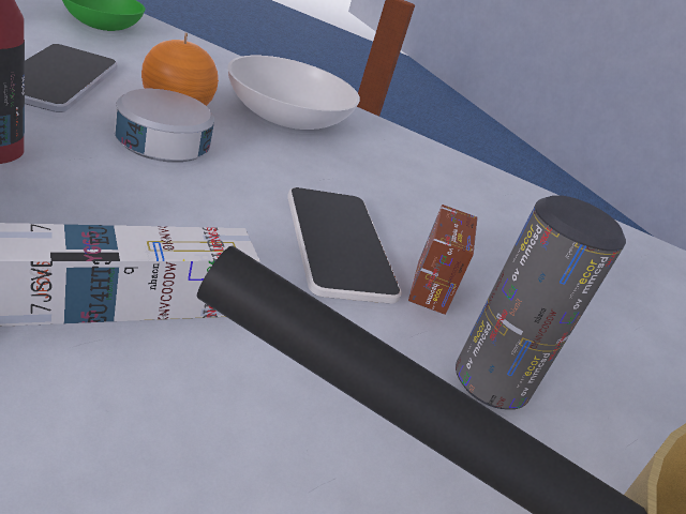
Prompt: The can at [538, 300] is how far from the camera?
Response: 359 mm

Prompt: Let me know the depth of the box at [444, 259].
Response: 455 mm

Prompt: Need depth of the bowl at [104, 18] from the camera.
Response: 753 mm

